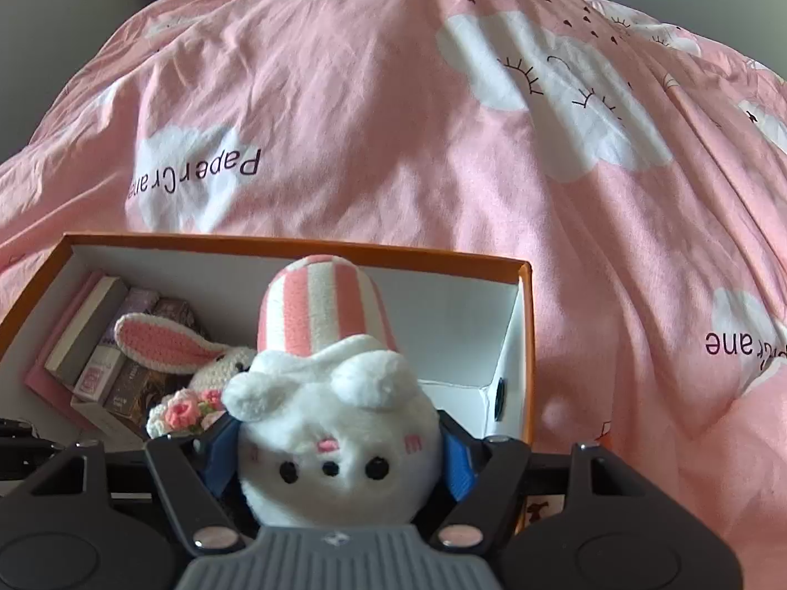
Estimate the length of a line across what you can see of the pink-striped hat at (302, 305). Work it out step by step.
Real size ~ 4.2 cm
Opposite edges: (260, 309), (381, 300)
Size in pixels = sqrt((381 - 260)**2 + (309 - 300)**2) = 121 px
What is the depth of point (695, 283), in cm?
22.7
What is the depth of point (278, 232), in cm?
30.8
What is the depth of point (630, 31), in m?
0.45
